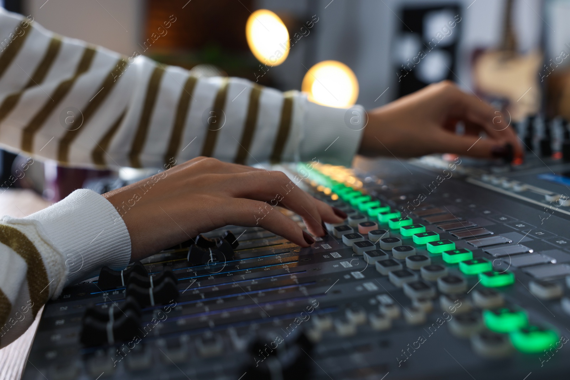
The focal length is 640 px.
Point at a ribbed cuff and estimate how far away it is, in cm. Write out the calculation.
Pixel: (85, 234)
Endpoints: (49, 207), (125, 266)
Size in the image = √((125 - 49)² + (266 - 207)²) = 96 px
True size ≈ 7.0 cm
Distance = focal length × true size / size in the image = 640 × 7.0 / 96 = 46.7 cm
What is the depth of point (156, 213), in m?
0.48
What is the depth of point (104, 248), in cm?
46.2
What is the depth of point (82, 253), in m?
0.45
